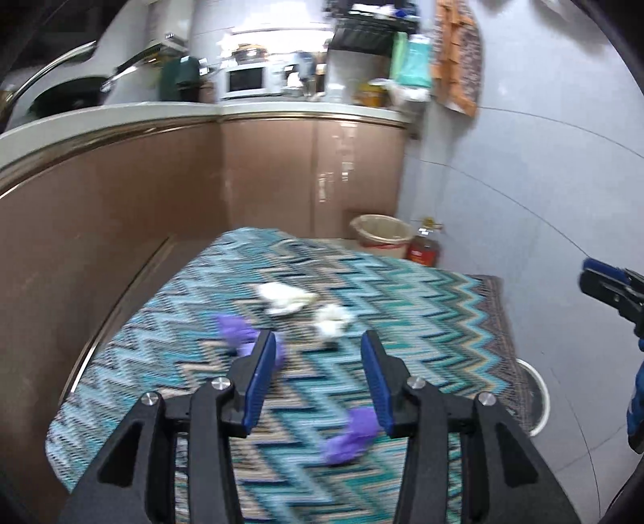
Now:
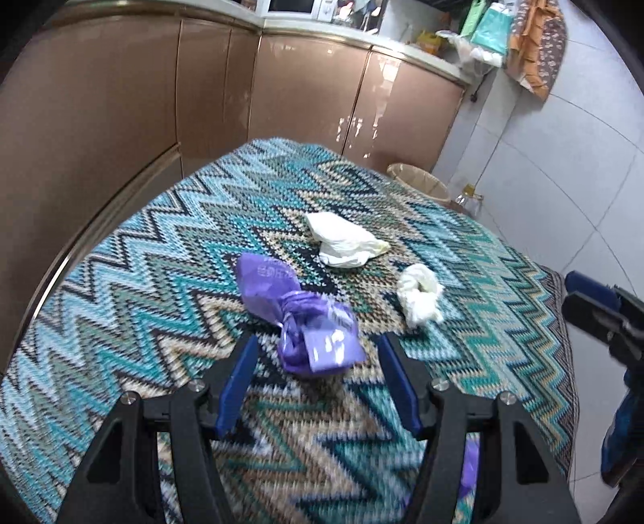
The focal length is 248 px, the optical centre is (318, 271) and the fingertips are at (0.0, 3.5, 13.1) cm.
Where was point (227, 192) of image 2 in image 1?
[207, 278]
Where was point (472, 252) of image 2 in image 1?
[393, 284]
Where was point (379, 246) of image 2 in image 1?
[307, 297]
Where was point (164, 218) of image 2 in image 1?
[157, 315]
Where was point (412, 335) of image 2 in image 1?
[326, 349]
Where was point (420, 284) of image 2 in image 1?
[328, 317]
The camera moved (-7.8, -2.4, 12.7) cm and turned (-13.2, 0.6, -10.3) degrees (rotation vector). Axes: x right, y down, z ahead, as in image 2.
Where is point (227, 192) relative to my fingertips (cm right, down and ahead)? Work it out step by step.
In image 1: (207, 278)
Lens distortion: too large to triangulate
Depth by eye ≈ 25.7 cm
Right of the camera ≈ -10.3 cm
Down from the camera ≈ -9.0 cm
From the fingertips = (right, down, depth) - fingertips = (-10.3, -9.0, 25.7) - (0.0, 3.5, 13.1) = (-10.3, -12.5, 12.6) cm
Between the fingers? no
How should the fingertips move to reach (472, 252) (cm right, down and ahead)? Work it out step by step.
In image 1: (393, 284)
Lens distortion: too large to triangulate
Depth by eye ≈ 27.8 cm
Right of the camera ≈ 20.1 cm
Down from the camera ≈ -2.5 cm
From the fingertips = (right, down, depth) - fingertips = (20.1, -2.5, 27.8) - (0.0, 3.5, 13.1) = (20.1, -6.0, 14.7) cm
Between the fingers? no
